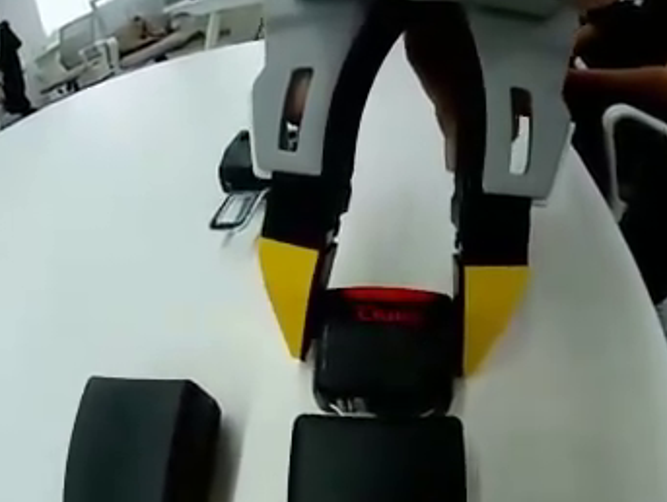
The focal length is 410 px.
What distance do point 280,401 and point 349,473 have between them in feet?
0.191

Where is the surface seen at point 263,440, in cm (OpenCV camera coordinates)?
(-2.7, 6.7, 13.6)

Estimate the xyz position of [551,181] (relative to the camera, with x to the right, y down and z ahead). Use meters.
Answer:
(0.068, -0.026, 0.118)

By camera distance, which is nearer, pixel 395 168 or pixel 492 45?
pixel 492 45

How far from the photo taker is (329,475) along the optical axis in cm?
9.4

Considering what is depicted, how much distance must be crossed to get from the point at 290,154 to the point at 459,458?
0.103 metres

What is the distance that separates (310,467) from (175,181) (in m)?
0.227

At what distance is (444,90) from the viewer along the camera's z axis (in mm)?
136

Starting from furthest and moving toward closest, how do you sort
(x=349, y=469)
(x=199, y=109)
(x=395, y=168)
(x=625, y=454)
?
1. (x=199, y=109)
2. (x=395, y=168)
3. (x=625, y=454)
4. (x=349, y=469)

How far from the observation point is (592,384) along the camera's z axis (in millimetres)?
140

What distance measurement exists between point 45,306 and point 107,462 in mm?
143

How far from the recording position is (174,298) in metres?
0.190

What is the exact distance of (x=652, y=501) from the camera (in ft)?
0.328

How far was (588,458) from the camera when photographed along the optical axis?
11.8 cm

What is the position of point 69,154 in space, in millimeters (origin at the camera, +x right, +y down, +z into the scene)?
(-267, -118, 355)

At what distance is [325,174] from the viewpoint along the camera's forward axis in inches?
5.11

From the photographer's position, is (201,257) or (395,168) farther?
(395,168)

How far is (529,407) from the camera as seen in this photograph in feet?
0.446

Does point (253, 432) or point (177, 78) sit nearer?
point (253, 432)

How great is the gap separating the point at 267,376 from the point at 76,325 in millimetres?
116

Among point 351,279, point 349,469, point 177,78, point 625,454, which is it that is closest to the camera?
point 349,469

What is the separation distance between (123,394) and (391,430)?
0.294ft

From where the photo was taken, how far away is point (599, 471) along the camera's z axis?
113 millimetres
